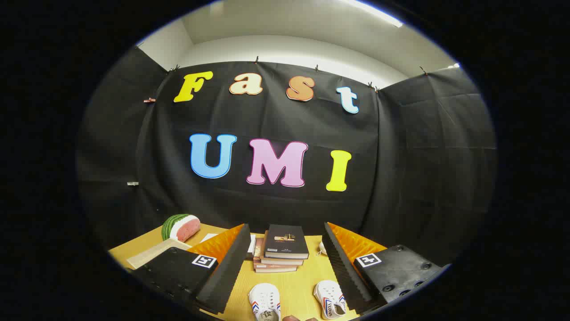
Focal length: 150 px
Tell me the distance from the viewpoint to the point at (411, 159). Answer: The range from the camera to the point at (411, 159) is 76.5 centimeters.
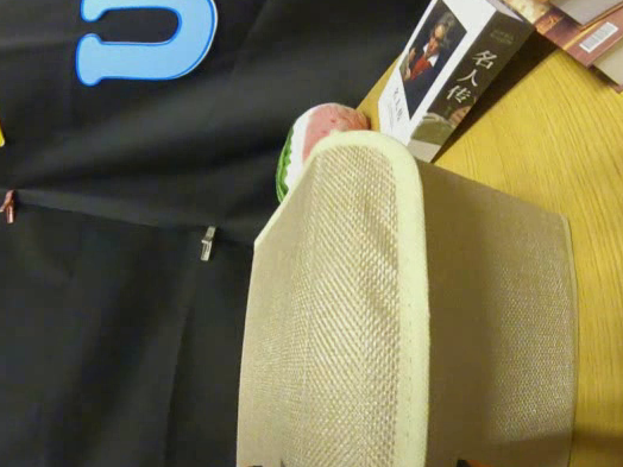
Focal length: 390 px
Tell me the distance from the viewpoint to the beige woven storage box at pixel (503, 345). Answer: The range from the camera to the beige woven storage box at pixel (503, 345) is 16.4 centimeters.
